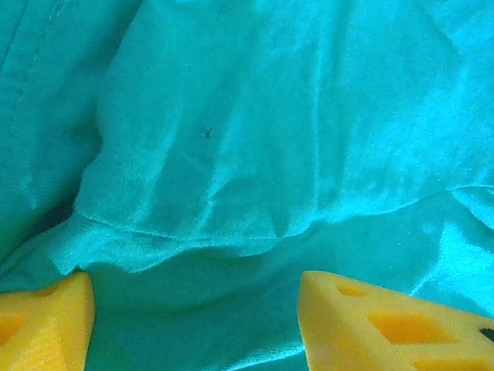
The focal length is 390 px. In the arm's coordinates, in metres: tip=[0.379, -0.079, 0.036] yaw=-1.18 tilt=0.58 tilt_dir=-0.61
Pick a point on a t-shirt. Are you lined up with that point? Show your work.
T-shirt: pixel (276, 56)
Where the gripper would land: (168, 267)
Offset right in the picture ≈ 0.030 m
Offset up in the picture ≈ 0.057 m
Picture right, in the arm's axes = (cos(yaw), sin(yaw)) = (cos(-1.18), sin(-1.18)) = (0.381, -0.925)
Picture up, in the arm's axes = (-sin(yaw), cos(yaw)) = (0.925, 0.381)
Move = offset right × picture right + offset up × picture up = 0.030 × (0.381, -0.925) + 0.057 × (0.925, 0.381) = (0.064, -0.006) m
Goal = tip + move = (0.379, -0.079) + (0.064, -0.006) = (0.443, -0.085) m
Distance to move = √(0.064² + (-0.006)²) = 0.064 m
Lined up (within 0.02 m)? 0.064 ≥ 0.02, so no
